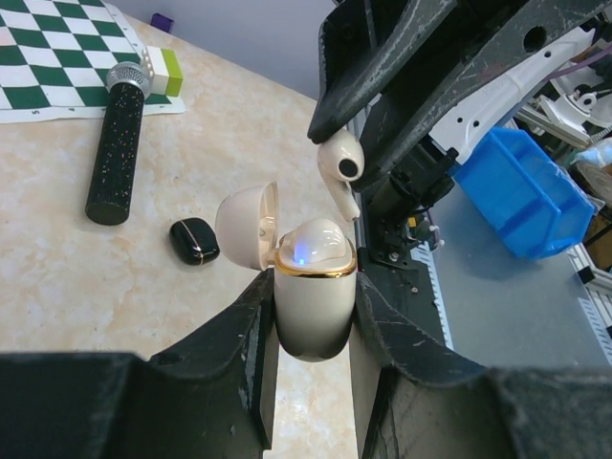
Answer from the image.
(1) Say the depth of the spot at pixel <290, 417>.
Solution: 0.379 meters
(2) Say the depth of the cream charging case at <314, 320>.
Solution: 0.106 meters
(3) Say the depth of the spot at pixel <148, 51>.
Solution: 0.566 meters
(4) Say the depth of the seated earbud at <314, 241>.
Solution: 0.110 meters
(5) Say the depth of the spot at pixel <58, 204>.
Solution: 0.404 meters
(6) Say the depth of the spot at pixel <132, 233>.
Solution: 0.421 meters
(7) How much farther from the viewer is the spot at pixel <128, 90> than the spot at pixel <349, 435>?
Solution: 0.095 meters
